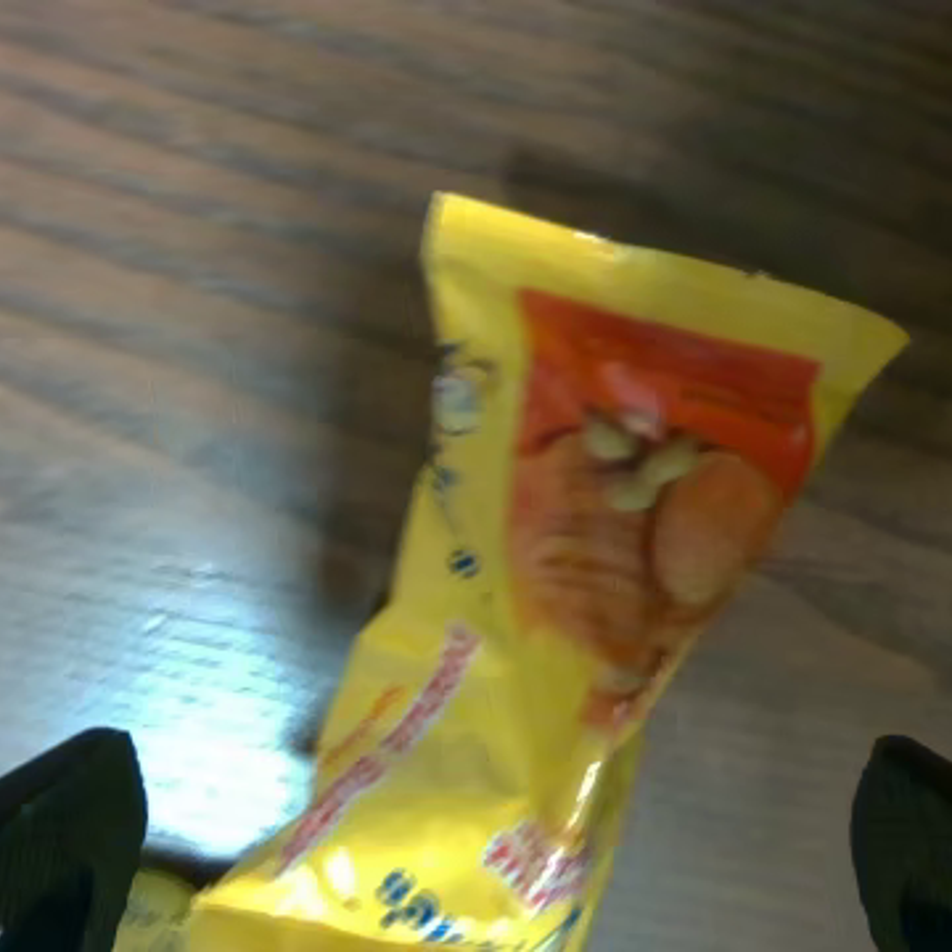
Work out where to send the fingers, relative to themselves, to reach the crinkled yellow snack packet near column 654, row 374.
right 20 mm, up 38 mm, forward 28 mm
